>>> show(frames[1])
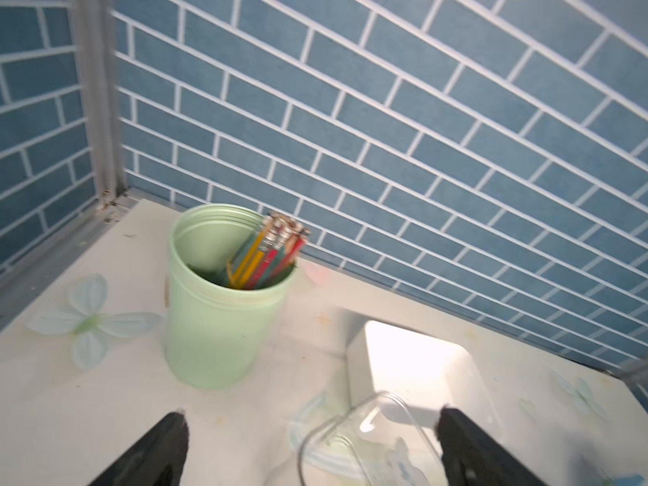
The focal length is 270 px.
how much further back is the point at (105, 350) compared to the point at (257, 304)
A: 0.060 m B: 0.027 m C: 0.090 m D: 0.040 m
A
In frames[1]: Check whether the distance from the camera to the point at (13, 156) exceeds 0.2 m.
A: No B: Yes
B
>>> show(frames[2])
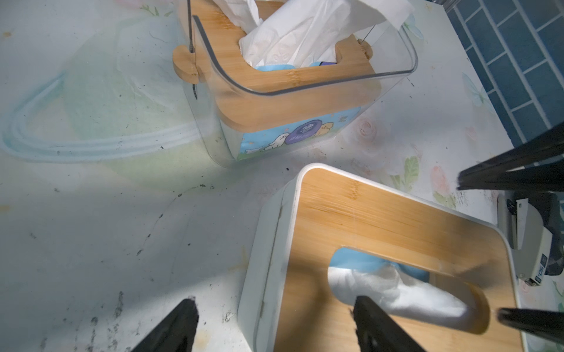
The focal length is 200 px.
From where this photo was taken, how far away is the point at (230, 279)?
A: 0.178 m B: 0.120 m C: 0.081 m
A
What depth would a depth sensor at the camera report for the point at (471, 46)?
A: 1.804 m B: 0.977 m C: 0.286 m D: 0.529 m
D
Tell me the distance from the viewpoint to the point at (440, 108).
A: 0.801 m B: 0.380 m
B
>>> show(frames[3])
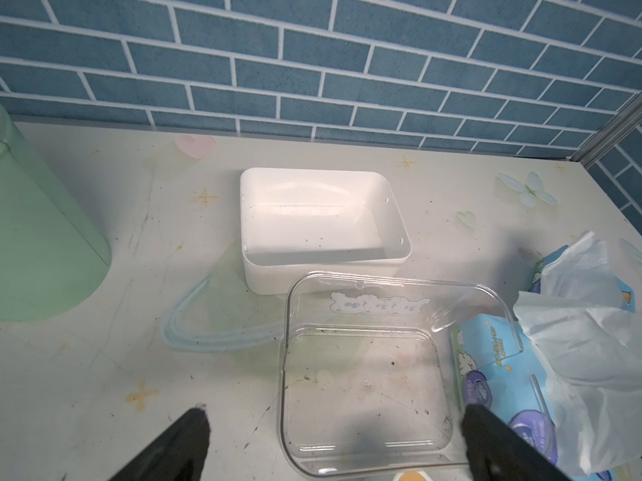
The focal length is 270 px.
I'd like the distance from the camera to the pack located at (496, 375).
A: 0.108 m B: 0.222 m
B
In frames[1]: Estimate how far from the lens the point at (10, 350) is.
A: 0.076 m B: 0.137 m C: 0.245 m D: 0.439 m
C
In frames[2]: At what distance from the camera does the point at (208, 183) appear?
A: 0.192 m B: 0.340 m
A
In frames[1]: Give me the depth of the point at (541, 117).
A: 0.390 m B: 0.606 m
A
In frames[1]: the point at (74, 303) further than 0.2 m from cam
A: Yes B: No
A
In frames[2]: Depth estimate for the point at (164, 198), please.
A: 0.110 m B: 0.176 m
B
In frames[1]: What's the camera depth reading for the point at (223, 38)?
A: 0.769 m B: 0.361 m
B
